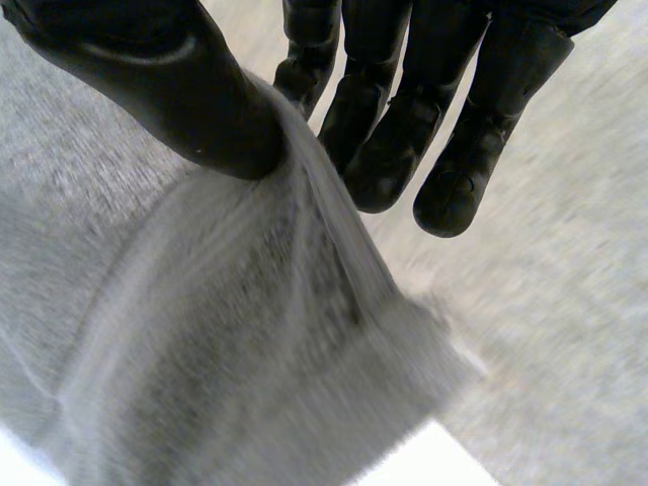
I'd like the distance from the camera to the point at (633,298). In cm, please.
50.9
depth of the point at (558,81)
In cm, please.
52.8
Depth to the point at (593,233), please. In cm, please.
52.3
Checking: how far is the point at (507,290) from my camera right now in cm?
57.9
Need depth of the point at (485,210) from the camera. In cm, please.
58.5
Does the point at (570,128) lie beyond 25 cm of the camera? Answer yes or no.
Yes
